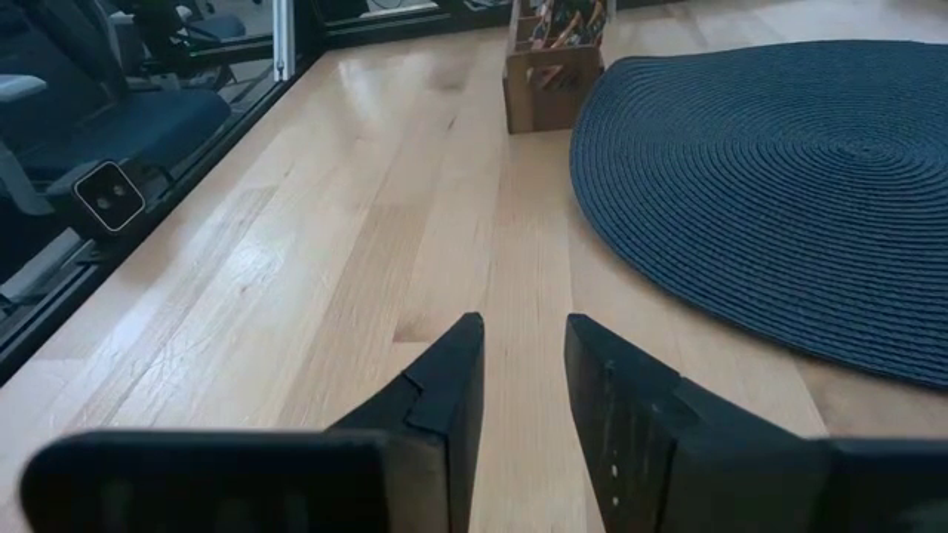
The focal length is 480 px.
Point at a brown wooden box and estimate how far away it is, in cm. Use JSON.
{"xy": [541, 108], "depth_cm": 39.2}
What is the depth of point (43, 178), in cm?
126.0
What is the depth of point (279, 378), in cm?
24.9
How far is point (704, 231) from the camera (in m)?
0.278
